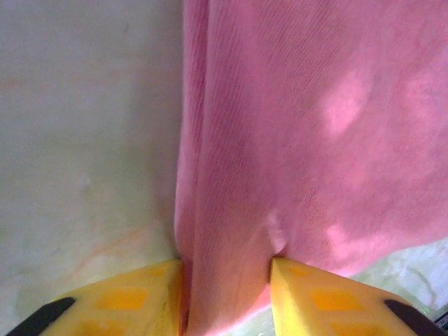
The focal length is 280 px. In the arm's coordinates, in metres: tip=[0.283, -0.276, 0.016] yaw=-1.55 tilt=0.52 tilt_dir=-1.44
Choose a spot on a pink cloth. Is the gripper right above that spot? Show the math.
Pink cloth: pixel (313, 157)
Spot straight below the gripper: (227, 253)
Gap right in the picture ≈ 0.037 m
Gap up in the picture ≈ 0.028 m
Picture right, in the arm's axes = (cos(yaw), sin(yaw)) = (cos(-1.55), sin(-1.55)) = (0.021, -1.000)
Picture up, in the arm's axes = (-sin(yaw), cos(yaw)) = (1.000, 0.021)
Move = gap right × picture right + gap up × picture up = 0.037 × (0.021, -1.000) + 0.028 × (1.000, 0.021) = (0.029, -0.036) m
New position = tip + move = (0.283, -0.276) + (0.029, -0.036) = (0.312, -0.312) m
Distance to move = √(0.029² + (-0.036)²) = 0.046 m
Lined up (within 0.02 m)? 0.046 ≥ 0.02, so no
